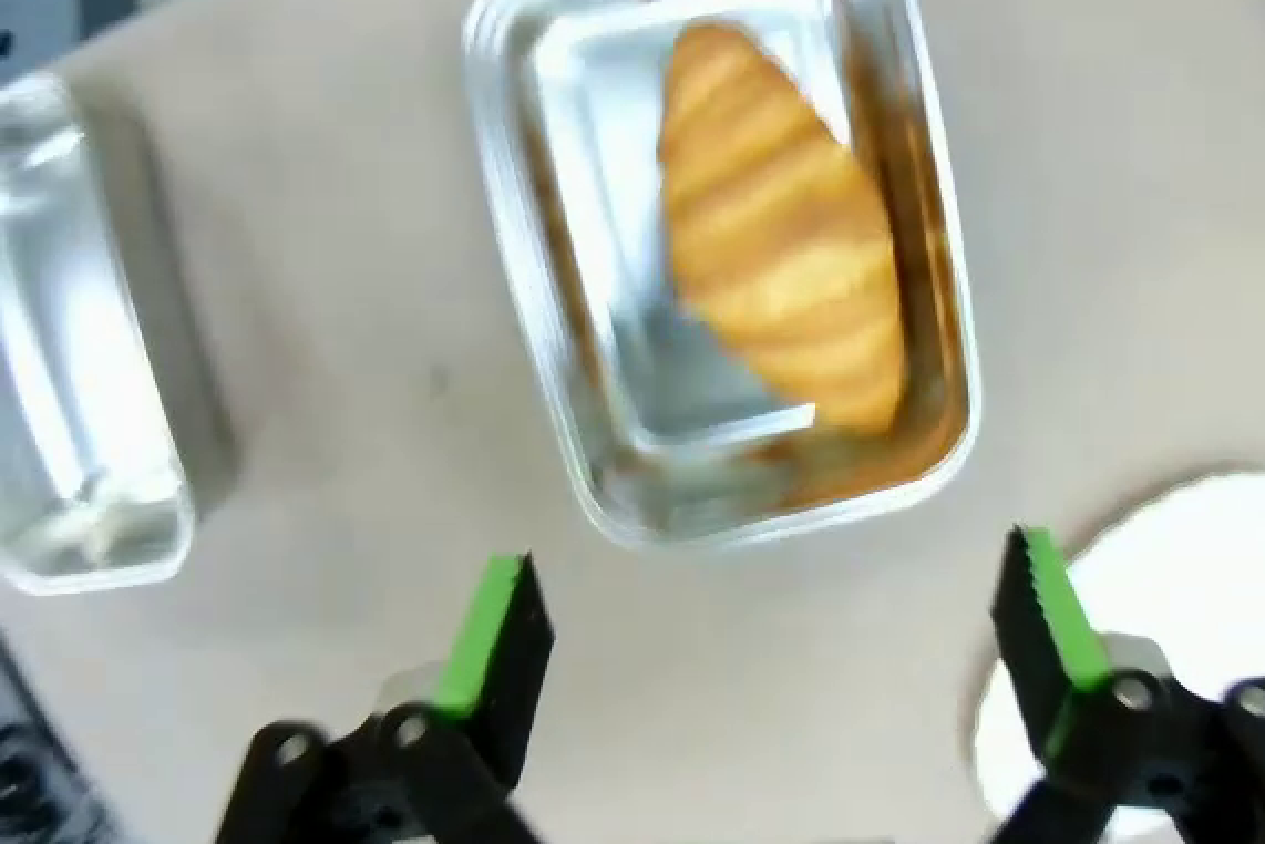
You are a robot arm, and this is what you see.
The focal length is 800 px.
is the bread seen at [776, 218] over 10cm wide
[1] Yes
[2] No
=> [2]
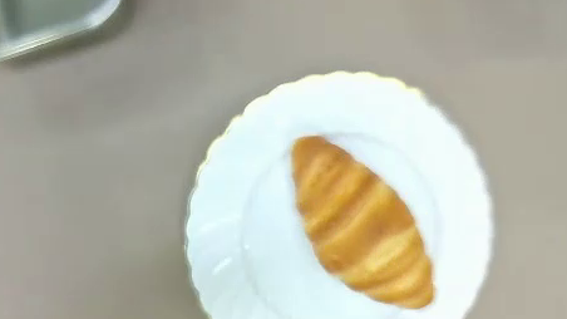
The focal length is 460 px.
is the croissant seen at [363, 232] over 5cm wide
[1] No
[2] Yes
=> [2]
